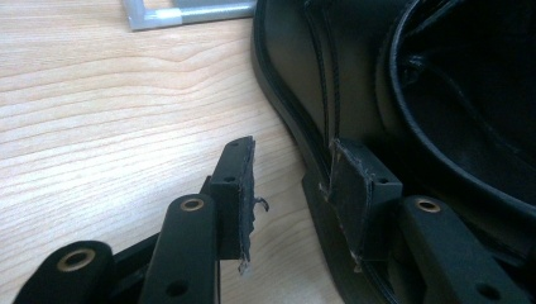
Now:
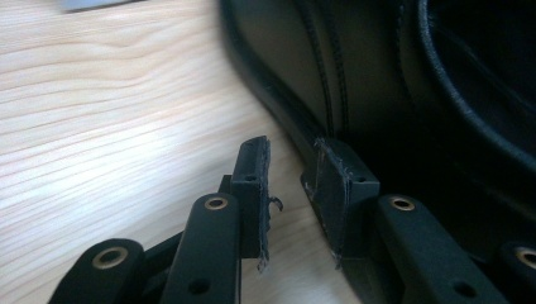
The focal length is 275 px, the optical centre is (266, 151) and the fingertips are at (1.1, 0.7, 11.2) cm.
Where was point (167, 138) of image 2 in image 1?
[205, 141]
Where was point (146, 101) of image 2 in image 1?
[194, 108]
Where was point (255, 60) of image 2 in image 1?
[276, 77]
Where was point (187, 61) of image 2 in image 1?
[229, 77]
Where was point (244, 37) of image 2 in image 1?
[271, 58]
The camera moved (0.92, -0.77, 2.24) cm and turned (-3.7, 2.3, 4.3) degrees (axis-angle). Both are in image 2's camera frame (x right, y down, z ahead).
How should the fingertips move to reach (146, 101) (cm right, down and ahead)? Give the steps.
Match in image 1: (194, 108)
Lens distortion: small
Without the rotation = (194, 108) rotated by (3.7, -2.3, -4.3) degrees = (177, 95)
Parallax in x = 177 - 146 = 31 px
Pixels from centre = 177 - 266 = -89 px
Depth = (focal length * move right - pixels from centre * move ahead) / parallax = (275 * 0.92 - (-89) * 2.24) / 31 = (253 - (-199.36)) / 31 = 452.36 / 31 = 14.6 cm
Right of the camera = (x - centre x) * depth / focal length = (146 - 266) * 14.6 / 275 = -6.4 cm
Down from the camera = (y - centre y) * depth / focal length = (101 - 151) * 14.6 / 275 = -2.7 cm
Offset = (right, down, depth) - fingertips = (-6.4, -2.7, 14.6) - (1.1, 0.7, 11.2) = (-7.5, -3.4, 3.4) cm
Between the fingers? no
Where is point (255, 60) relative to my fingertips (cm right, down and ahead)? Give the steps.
Match in image 1: (276, 77)
Lens distortion: small
Without the rotation = (276, 77) rotated by (3.7, -2.3, -4.3) degrees = (259, 57)
Parallax in x = 259 - 255 = 4 px, too small to triangulate
Estimated depth: about 14.4 cm
Right of the camera = (x - centre x) * depth / focal length = (255 - 266) * 14.4 / 275 = -0.6 cm
Down from the camera = (y - centre y) * depth / focal length = (60 - 151) * 14.4 / 275 = -4.8 cm
Offset = (right, down, depth) - fingertips = (-0.6, -4.8, 14.4) - (1.1, 0.7, 11.2) = (-1.7, -5.5, 3.2) cm
Between the fingers? no
